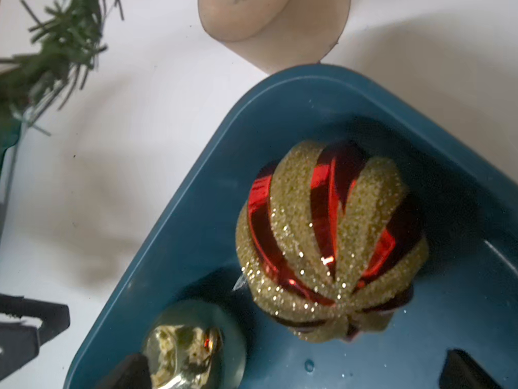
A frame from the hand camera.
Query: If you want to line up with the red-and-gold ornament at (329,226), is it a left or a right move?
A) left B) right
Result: B
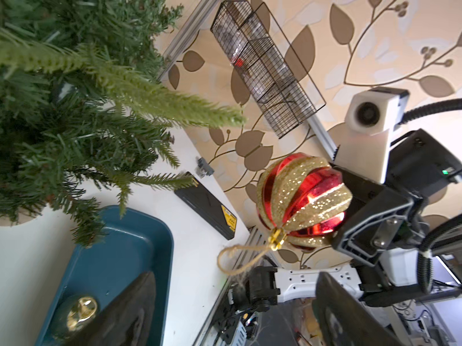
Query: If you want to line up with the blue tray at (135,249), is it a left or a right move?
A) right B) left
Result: B
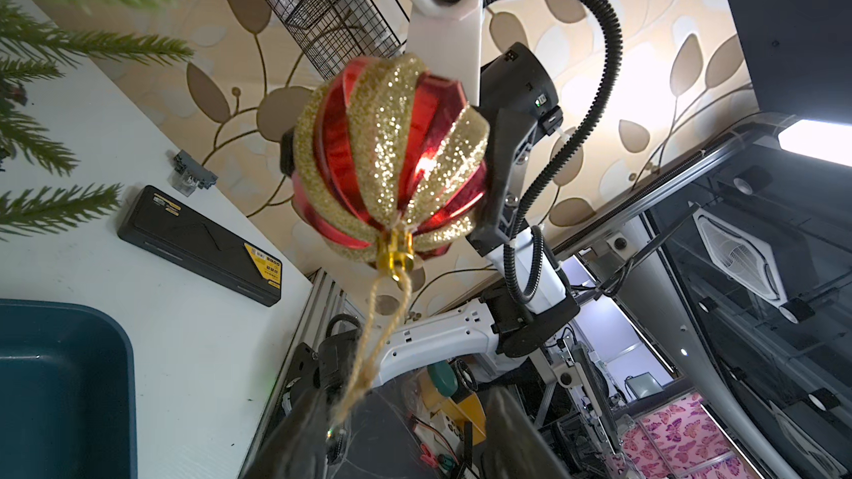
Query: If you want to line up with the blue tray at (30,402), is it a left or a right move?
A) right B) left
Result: B
